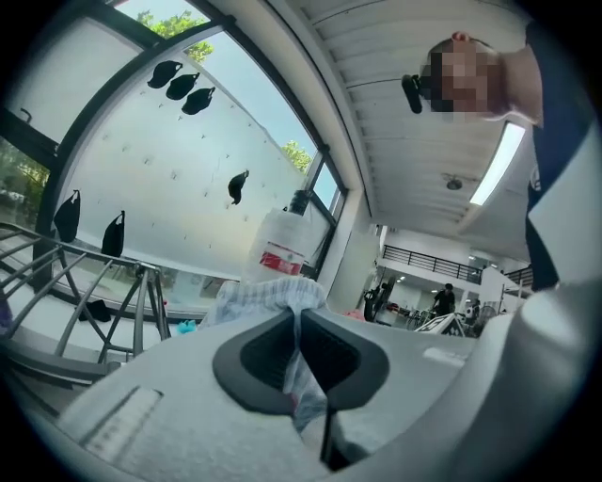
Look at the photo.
Q1. Looking at this photo, what's the depth of the point at (191, 157)? A rough figure will do. Reply in plain English.
A1. The point at (191, 157) is at a depth of 0.7m.

Q2. is the point at (327, 172) nearer to camera compared to the point at (299, 144)
(Y/N)
A2. N

Q3. In terms of distance to the camera, which is greater: the point at (222, 224) or the point at (353, 248)? Reply in plain English.
A3. Of the point at (222, 224) and the point at (353, 248), the more remote from the camera is the point at (353, 248).

Q4. How far is it from the point at (299, 144) over to the point at (222, 224)? A rough figure will do. Reply in plain English.
A4. The distance separating the point at (299, 144) and the point at (222, 224) is roughly 1.2m.

